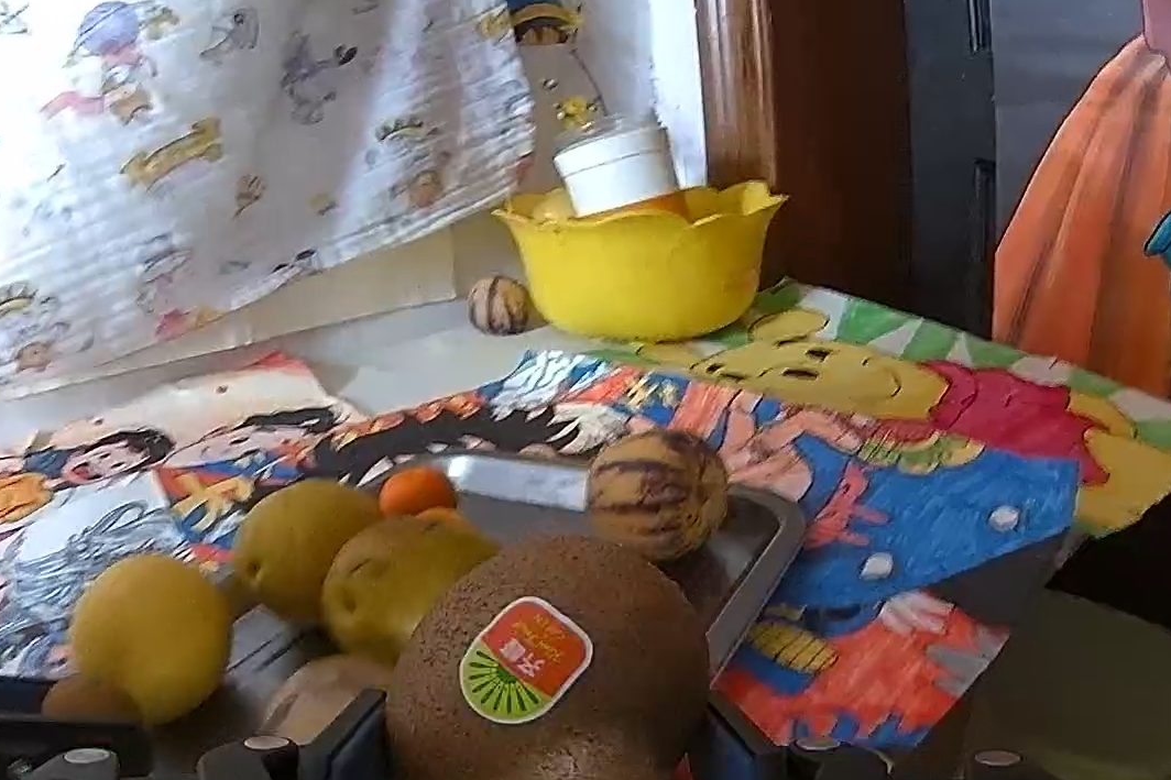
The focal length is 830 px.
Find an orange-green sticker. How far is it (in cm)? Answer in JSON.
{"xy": [527, 661], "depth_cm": 11.6}
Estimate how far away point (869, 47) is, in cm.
64.4
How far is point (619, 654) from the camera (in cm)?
11.7
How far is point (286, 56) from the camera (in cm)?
48.9
